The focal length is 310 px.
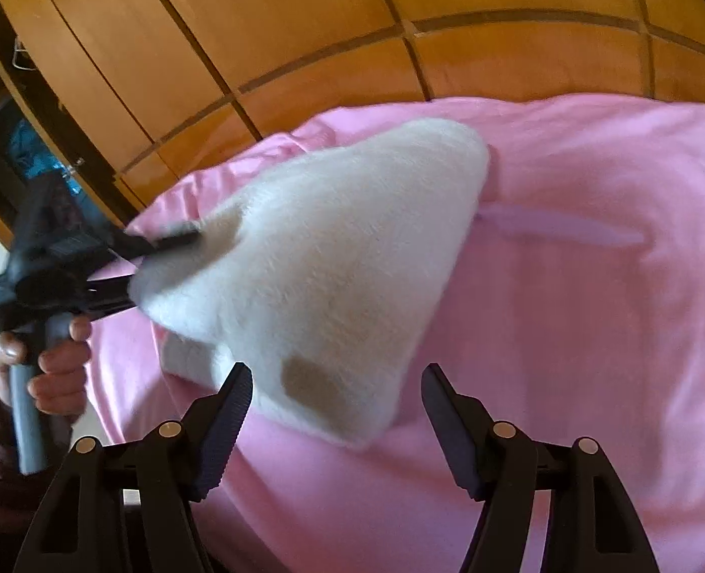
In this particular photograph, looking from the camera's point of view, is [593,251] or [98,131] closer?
[593,251]

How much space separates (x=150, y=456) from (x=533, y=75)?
1.878ft

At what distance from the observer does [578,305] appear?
173 millimetres

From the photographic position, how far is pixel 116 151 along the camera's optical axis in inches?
29.43

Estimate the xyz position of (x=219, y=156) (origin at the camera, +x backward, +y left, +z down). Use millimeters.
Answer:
(-704, 345, -344)

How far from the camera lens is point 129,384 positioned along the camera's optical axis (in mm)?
271

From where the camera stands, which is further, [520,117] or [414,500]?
[520,117]

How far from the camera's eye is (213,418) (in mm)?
78

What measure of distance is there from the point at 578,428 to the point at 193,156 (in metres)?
0.94

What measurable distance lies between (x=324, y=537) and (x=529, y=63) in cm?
60.6

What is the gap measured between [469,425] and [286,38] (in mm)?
607

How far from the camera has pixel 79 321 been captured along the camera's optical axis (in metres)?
0.15

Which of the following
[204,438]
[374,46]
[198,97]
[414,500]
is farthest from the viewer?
[198,97]

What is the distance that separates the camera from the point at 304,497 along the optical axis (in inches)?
6.61

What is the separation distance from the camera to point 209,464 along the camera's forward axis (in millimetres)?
68

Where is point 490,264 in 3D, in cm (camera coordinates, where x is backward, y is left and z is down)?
(-22.1, -10.7, -1.7)

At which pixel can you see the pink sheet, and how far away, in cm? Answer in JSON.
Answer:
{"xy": [589, 308], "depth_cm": 16.8}

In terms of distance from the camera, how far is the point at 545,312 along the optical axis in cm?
18.3

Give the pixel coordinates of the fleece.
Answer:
[327,267]
